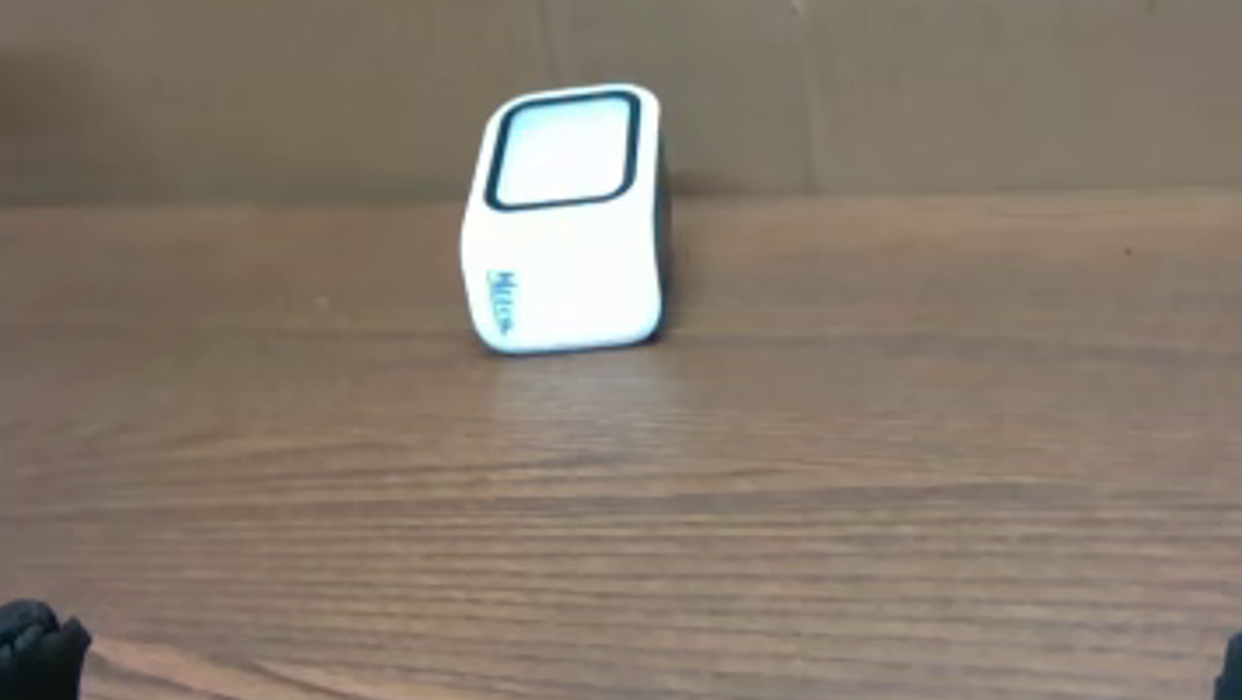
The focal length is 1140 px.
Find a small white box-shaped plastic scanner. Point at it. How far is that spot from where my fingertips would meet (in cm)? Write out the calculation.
Where the fingertips would meet: pixel (676, 667), depth: about 9.5 cm
Small white box-shaped plastic scanner: pixel (568, 183), depth: about 52.9 cm
Forward = object depth - fingertip depth = 52.9 - 9.5 = 43.4 cm
Right of the fingertips: about -5.1 cm
Down from the fingertips: about -6.6 cm
Total distance = sqrt(forward^2 + right^2 + down^2) = sqrt(43.4^2 + (-5.1)^2 + (-6.6)^2) = 44.2 cm
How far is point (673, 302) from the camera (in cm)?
55.7
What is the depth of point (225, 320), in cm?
61.2
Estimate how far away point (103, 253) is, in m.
0.74
